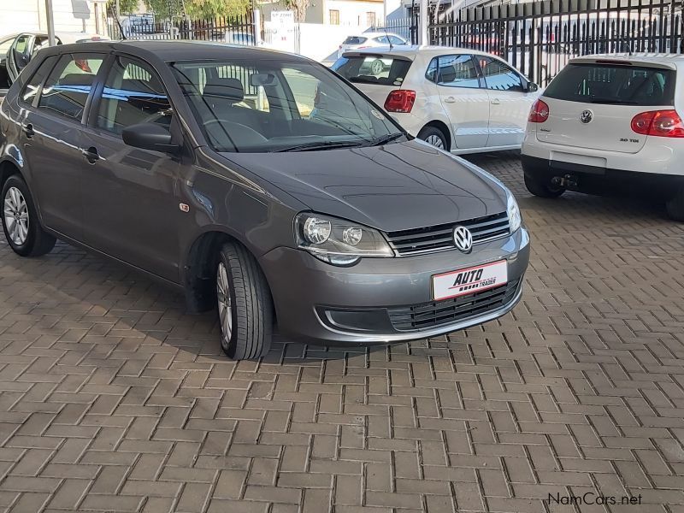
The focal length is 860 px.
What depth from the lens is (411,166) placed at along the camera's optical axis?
193 inches

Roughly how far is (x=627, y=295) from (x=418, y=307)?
7.50 ft

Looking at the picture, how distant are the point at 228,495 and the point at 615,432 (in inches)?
69.4

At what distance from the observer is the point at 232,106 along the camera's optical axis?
506 cm

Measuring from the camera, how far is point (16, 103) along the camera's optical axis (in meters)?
6.53

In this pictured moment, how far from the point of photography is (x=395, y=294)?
4.14 meters

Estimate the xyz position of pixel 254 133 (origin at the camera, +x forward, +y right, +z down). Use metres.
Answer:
(4.96, -0.50, -0.71)

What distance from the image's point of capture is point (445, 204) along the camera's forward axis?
174 inches

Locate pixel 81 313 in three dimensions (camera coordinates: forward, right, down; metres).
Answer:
(5.45, -1.65, 0.36)

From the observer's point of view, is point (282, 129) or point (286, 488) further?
point (282, 129)

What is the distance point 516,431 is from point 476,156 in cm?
885

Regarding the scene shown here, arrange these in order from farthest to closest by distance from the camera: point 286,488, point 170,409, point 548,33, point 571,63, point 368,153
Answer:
1. point 548,33
2. point 571,63
3. point 368,153
4. point 170,409
5. point 286,488

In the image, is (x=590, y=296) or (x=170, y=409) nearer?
(x=170, y=409)

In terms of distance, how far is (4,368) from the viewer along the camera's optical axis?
455 centimetres

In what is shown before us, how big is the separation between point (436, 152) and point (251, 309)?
1.66 m

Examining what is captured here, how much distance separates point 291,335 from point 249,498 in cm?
113

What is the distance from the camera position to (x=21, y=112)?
637 cm

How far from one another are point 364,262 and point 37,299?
8.79 ft

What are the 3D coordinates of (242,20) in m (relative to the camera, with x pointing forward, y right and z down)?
(23.23, -2.68, -6.37)

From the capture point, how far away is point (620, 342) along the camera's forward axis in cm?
500

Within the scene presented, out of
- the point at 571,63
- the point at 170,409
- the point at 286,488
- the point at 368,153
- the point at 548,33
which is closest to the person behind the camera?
the point at 286,488

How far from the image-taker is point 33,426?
12.7 ft

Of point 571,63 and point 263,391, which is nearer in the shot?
point 263,391
